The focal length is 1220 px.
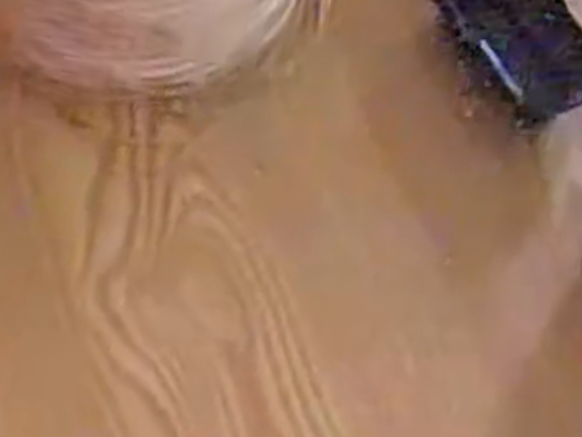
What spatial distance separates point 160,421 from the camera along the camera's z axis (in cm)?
49.7

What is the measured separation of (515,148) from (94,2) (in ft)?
0.677

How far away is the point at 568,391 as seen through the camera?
1.646 feet

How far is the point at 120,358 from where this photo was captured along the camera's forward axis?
0.512 m

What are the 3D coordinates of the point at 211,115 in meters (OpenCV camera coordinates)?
(-0.037, -0.048, 0.577)

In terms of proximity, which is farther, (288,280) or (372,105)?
(372,105)

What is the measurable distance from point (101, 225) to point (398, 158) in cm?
14.1

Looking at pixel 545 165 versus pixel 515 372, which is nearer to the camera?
pixel 515 372

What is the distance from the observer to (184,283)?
531 millimetres

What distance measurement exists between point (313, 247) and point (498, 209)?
0.289ft

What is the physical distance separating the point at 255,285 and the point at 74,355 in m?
0.080

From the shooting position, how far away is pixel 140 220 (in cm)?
55.0

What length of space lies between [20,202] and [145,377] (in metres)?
0.110

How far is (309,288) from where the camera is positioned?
53.4cm

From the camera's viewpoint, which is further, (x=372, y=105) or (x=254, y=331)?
(x=372, y=105)

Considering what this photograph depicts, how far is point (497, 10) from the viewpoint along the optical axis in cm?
59.3

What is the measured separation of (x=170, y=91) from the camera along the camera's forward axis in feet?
1.927

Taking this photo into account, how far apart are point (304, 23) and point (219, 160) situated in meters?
0.094

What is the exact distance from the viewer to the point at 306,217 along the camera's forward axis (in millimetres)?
556

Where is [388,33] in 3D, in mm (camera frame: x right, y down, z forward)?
(50, -94, 617)

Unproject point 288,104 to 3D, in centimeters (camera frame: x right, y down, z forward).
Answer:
(-0.1, -5.5, 58.8)
